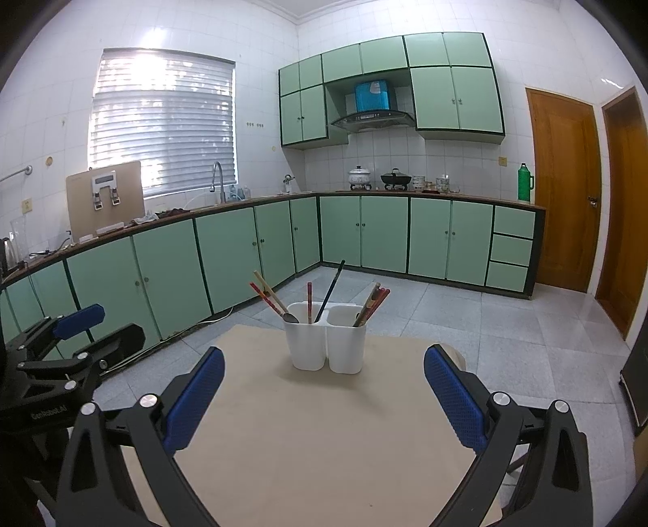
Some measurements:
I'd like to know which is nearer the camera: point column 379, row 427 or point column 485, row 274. point column 379, row 427
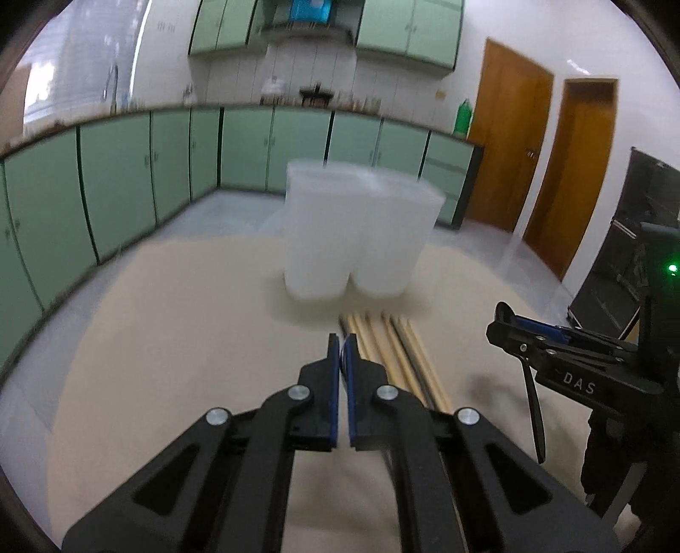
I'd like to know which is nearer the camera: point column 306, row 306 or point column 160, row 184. point column 306, row 306
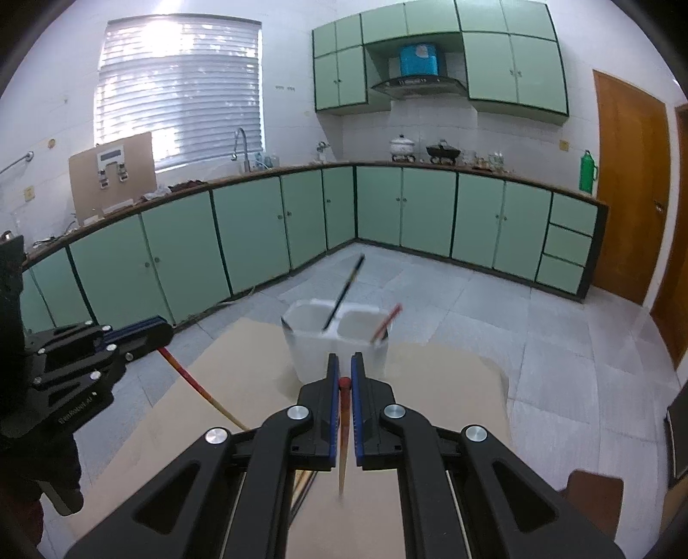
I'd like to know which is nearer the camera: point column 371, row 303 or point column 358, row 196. point column 371, row 303
